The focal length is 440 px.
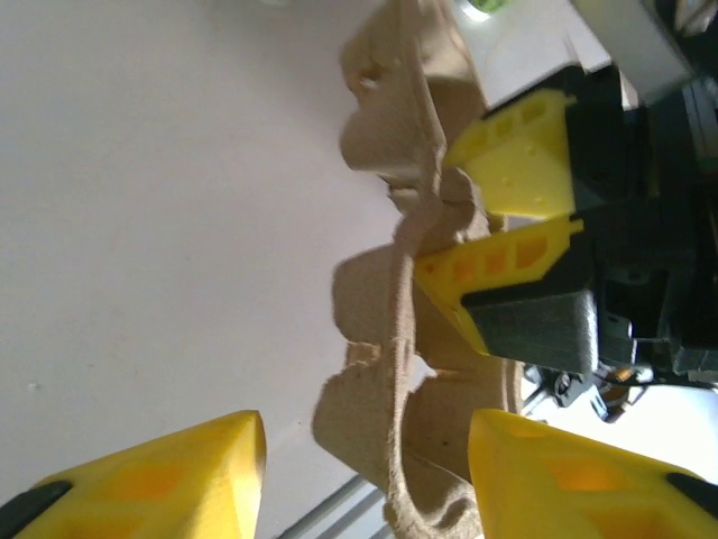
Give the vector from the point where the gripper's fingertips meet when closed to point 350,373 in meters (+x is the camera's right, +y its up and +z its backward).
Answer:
(-0.004, 0.004, -0.037)

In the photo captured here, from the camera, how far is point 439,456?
0.155 meters

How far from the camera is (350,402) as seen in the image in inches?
5.05

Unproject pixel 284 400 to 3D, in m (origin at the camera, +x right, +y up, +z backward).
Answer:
(-0.054, -0.094, -0.317)

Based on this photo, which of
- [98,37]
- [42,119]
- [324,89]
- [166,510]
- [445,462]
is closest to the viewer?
[166,510]

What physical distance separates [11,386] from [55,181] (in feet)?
0.391

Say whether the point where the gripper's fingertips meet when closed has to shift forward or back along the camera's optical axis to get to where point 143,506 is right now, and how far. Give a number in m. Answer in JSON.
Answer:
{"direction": "back", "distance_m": 0.035}

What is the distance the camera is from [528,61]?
510mm

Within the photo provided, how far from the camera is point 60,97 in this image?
26.7 centimetres

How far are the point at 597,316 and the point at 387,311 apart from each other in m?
0.061

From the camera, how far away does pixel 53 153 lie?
26.2cm

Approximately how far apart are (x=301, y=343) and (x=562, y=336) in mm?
229

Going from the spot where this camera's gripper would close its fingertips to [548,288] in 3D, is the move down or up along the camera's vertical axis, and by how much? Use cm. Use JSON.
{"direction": "up", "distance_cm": 3.0}

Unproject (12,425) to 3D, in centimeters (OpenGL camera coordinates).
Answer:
(-18.9, -8.5, -23.8)

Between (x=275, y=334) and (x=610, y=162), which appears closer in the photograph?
(x=610, y=162)

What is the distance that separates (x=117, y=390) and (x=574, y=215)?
0.267 meters

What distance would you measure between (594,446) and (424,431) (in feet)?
0.318

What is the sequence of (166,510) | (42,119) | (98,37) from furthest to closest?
(98,37) > (42,119) > (166,510)

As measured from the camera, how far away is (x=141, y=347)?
27.5cm

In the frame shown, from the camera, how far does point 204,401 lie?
11.40 inches

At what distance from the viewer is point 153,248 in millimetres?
284

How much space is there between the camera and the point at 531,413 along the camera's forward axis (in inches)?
17.46

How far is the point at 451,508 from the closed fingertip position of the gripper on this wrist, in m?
0.053

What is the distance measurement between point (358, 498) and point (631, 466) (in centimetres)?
31.3

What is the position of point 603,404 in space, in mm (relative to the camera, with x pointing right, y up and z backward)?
(284, -159, -511)

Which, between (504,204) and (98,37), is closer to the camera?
(504,204)

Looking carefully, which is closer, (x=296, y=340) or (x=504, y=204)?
(x=504, y=204)
